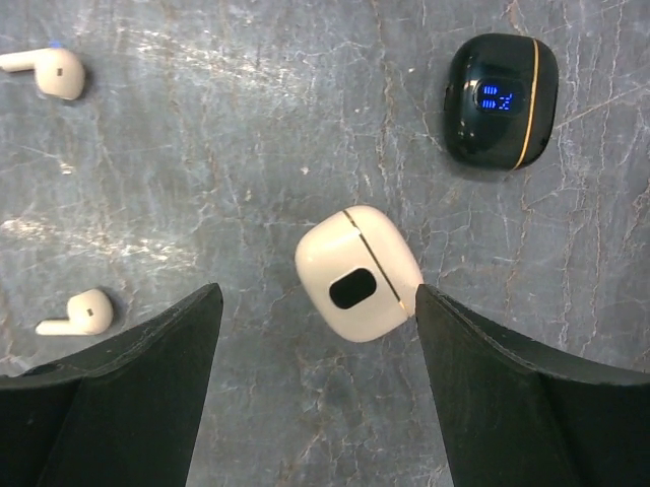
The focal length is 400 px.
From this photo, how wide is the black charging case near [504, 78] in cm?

Approx. 4.3 cm

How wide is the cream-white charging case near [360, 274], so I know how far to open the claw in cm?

Approx. 4.4 cm

